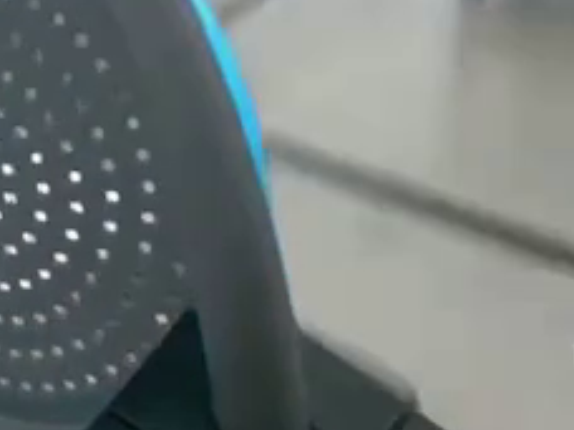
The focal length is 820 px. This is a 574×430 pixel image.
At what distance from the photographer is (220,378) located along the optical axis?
7.7 centimetres

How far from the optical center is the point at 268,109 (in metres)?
2.248

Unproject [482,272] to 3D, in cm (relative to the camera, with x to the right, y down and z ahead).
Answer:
(38.7, 11.8, 176.1)

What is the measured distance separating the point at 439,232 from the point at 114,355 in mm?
1737

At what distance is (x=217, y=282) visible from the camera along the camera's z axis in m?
0.075

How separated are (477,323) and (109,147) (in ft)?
5.150

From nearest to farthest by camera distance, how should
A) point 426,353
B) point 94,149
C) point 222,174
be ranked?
point 222,174 < point 94,149 < point 426,353

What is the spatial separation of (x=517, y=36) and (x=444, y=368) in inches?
50.65

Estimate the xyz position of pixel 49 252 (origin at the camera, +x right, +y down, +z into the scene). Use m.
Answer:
(-0.048, 0.008, 0.158)

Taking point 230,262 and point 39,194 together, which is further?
point 39,194

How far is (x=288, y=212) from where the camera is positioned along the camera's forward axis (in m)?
1.918

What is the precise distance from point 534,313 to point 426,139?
601 millimetres

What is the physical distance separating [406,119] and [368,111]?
0.102m

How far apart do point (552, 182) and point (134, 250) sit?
193.2 centimetres

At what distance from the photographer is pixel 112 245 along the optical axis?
15.2 centimetres

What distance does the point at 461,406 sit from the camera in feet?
4.938

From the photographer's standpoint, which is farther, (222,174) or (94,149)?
(94,149)

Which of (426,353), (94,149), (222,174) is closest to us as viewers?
(222,174)

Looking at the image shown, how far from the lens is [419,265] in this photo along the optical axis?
70.17 inches

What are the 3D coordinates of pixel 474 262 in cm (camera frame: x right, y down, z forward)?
(37.7, 9.9, 178.1)

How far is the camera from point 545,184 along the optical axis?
197.2 centimetres

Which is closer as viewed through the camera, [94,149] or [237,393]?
[237,393]

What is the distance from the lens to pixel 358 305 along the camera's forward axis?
5.557 ft
